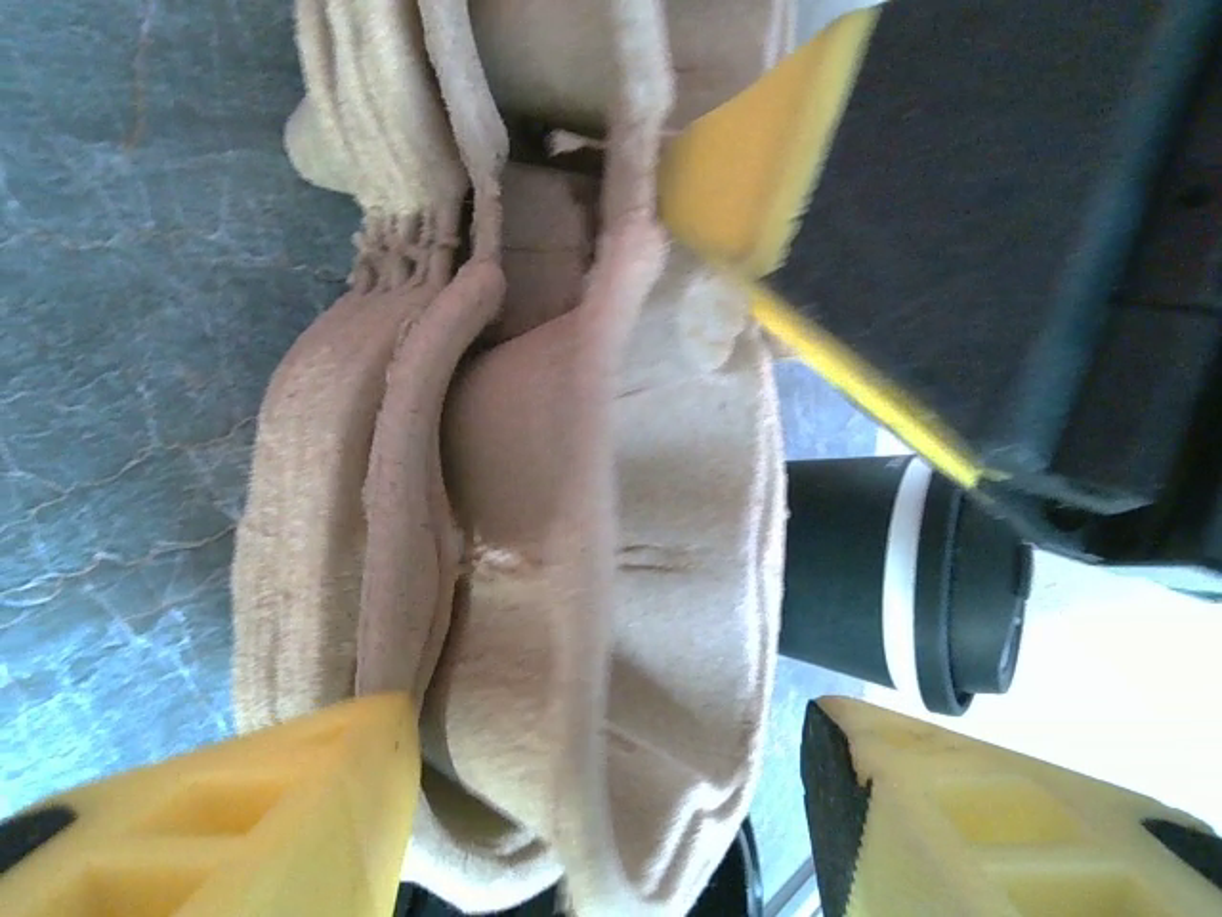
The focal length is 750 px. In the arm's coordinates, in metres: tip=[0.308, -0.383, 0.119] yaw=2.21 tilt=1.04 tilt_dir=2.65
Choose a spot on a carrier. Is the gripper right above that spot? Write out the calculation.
Carrier: at (573, 535)
Where the gripper would land: (188, 617)
Offset right in the image ≈ -0.008 m (measured in the arm's xy plane; from this camera angle, the point appears right of the landing spot)
Offset up in the image ≈ 0.027 m
Image right, in the arm's axes = (cos(yaw), sin(yaw)) = (cos(2.21), sin(2.21)) = (-0.597, 0.803)
Image up, in the arm's axes = (-sin(yaw), cos(yaw)) = (-0.803, -0.597)
Move = offset right * image right + offset up * image up = -0.008 * (-0.597, 0.803) + 0.027 * (-0.803, -0.597) = (-0.017, -0.023) m
Target = tip + move = (0.308, -0.383) + (-0.017, -0.023) = (0.291, -0.406) m
Distance to move = sqrt((-0.017)^2 + (-0.023)^2) = 0.029 m
Lined up (within 0.02 m)? 0.029 >= 0.02, so no
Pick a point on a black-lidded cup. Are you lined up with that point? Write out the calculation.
Black-lidded cup: at (898, 593)
Where the gripper would land: (188, 617)
Offset right in the image ≈ 0.153 m
Offset up in the image ≈ -0.015 m (measured in the arm's xy plane; from this camera angle, the point appears above the landing spot)
Image right, in the arm's axes = (cos(yaw), sin(yaw)) = (cos(2.21), sin(2.21)) = (-0.597, 0.803)
Image up, in the arm's axes = (-sin(yaw), cos(yaw)) = (-0.803, -0.597)
Move = offset right * image right + offset up * image up = 0.153 * (-0.597, 0.803) + (-0.015) * (-0.803, -0.597) = (-0.079, 0.132) m
Target = tip + move = (0.308, -0.383) + (-0.079, 0.132) = (0.229, -0.251) m
Distance to move = sqrt((-0.079)^2 + 0.132^2) = 0.154 m
Lined up (within 0.02 m)? 0.154 >= 0.02, so no
